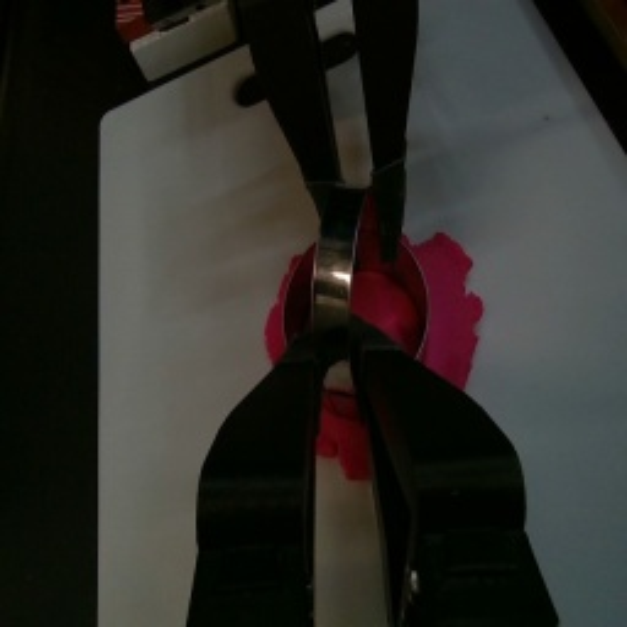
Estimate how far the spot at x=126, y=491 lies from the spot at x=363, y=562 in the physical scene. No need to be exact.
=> 12 cm.
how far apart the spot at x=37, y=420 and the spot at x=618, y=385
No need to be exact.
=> 29 cm.
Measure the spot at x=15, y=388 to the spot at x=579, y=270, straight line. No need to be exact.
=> 30 cm.
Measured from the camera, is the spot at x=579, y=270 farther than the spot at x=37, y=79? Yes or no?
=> No.
